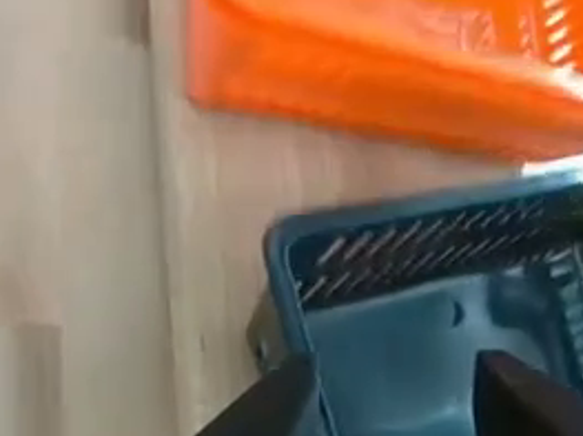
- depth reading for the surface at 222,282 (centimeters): 19
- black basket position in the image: 573,317
